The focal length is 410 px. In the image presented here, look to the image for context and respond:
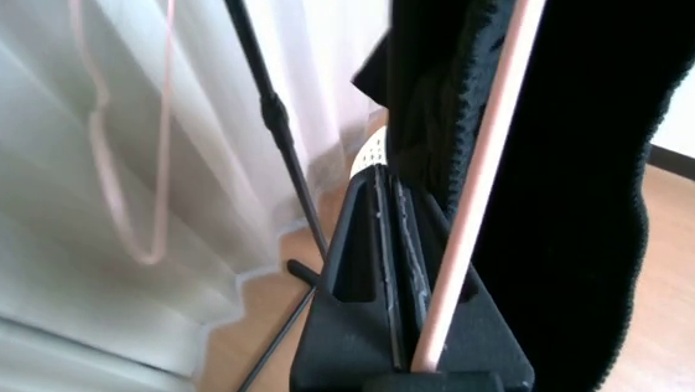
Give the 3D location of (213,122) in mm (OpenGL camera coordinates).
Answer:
(-299, 165, -912)

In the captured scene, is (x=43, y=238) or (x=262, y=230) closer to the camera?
(x=43, y=238)

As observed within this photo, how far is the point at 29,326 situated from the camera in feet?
2.084

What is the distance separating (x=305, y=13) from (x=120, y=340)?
80.6 cm

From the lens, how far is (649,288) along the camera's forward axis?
1.154m

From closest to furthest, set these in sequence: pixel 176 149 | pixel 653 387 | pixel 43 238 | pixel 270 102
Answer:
pixel 270 102
pixel 43 238
pixel 176 149
pixel 653 387

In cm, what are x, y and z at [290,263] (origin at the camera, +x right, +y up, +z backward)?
(-18.2, -21.7, -130.4)

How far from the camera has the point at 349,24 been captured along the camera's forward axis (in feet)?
3.603

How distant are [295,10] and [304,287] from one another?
79.5 cm

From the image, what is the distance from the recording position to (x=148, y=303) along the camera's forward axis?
0.931 meters

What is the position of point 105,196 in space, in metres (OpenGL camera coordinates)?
(-0.406, -0.001, -0.685)

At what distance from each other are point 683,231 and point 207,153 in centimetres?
142.2

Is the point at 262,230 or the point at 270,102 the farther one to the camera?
the point at 262,230

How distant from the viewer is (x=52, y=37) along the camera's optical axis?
54.1 centimetres

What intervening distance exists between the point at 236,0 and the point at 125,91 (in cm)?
33.1

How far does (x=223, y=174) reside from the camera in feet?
2.992

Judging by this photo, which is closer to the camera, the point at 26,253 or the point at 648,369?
the point at 26,253

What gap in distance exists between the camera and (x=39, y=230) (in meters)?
0.649

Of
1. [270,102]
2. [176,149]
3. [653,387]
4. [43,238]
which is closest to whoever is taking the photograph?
[270,102]

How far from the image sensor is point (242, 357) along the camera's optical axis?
1.182m

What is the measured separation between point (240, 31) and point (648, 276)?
4.310 ft

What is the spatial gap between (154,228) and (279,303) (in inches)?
21.39

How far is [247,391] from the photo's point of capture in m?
1.129
